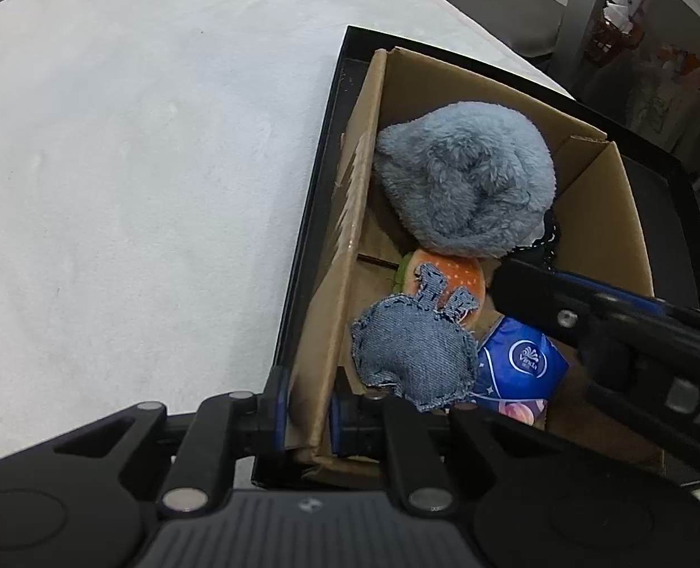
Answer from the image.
distance from camera to pixel column 584, row 110: 33.3 centimeters
the burger plush near column 449, row 273 camera distance: 20.8 centimeters
depth at the box near column 333, row 290: 13.4 centimeters
Euclidean the burger plush near column 449, row 273–the white cloth near column 88, row 155: 24.0 centimeters
point-to-point distance the blue tissue pack near column 522, row 363–the grey plush near column 466, row 189: 9.1 centimeters
